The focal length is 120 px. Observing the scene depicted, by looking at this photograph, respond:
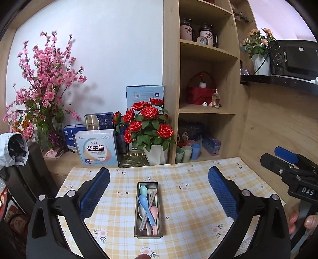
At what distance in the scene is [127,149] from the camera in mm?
935

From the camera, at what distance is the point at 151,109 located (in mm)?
558

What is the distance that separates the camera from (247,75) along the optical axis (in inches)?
20.98

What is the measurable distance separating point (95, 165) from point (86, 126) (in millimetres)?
284

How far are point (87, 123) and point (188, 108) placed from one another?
2.243 feet

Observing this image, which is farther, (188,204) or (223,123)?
(223,123)

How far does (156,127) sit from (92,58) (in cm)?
80.6

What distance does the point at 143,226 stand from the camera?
340mm

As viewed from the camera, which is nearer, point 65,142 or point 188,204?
point 188,204

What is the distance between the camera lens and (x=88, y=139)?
690 mm

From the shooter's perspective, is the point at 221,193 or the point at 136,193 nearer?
the point at 221,193

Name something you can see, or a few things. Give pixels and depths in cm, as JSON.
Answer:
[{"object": "blue spoon", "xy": [146, 207], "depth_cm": 42.3}, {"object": "pink spoon", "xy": [154, 216], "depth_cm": 39.3}, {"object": "metal tray", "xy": [148, 235], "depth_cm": 31.5}, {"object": "checked tablecloth", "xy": [188, 209], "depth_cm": 44.1}, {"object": "mint spoon", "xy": [143, 190], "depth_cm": 53.2}]

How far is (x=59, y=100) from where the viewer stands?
713mm

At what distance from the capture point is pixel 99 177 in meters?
0.089

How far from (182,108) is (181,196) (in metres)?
0.456

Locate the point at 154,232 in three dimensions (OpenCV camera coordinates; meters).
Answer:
(-0.015, 0.354, 0.328)

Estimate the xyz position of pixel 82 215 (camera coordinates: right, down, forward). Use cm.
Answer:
(-5.0, 5.4, 5.5)

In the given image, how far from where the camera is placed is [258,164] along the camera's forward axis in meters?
0.592
